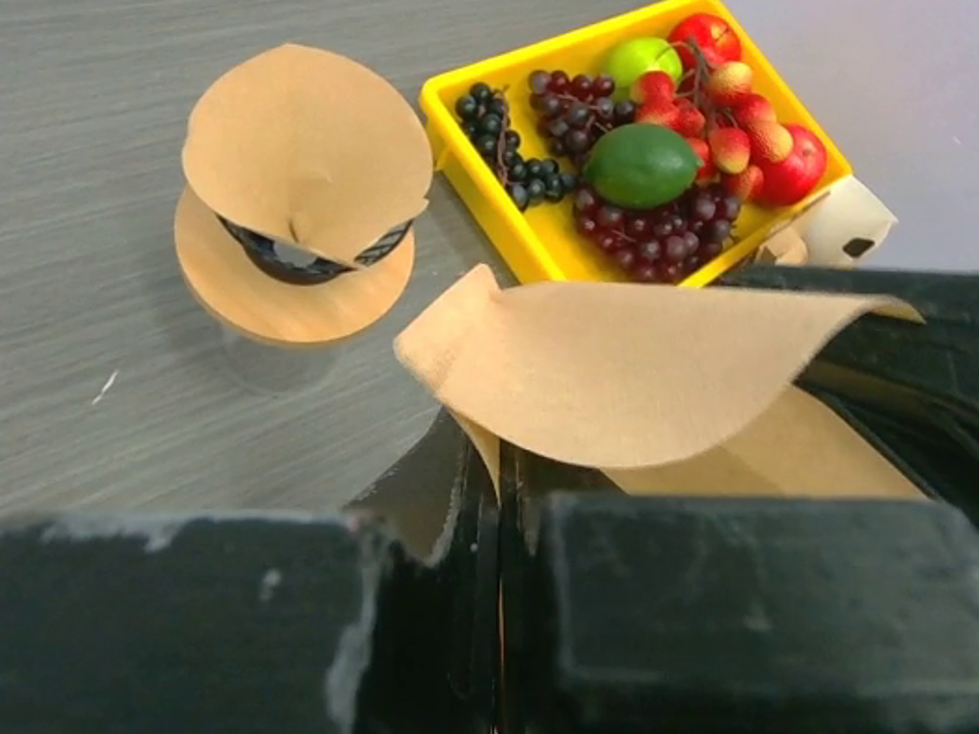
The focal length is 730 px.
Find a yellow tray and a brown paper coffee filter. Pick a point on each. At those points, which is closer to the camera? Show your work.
Yellow tray: at (537, 244), depth ≈ 53.1 cm
Brown paper coffee filter: at (307, 151), depth ≈ 35.8 cm
Compare the depths: 35.8 < 53.1
Closer: brown paper coffee filter
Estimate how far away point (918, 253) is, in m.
0.734
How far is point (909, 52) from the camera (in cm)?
68.4
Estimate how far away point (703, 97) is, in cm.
63.9
